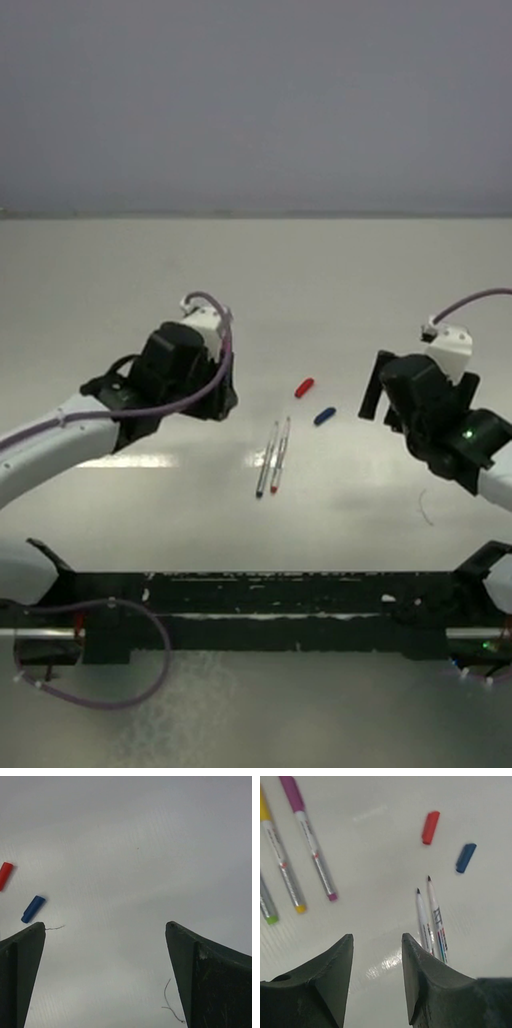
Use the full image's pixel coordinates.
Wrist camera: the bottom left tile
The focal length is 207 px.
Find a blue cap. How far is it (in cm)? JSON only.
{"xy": [33, 908], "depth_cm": 27.0}
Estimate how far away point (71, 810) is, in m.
0.274
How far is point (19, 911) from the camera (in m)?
0.280
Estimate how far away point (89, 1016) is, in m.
0.268
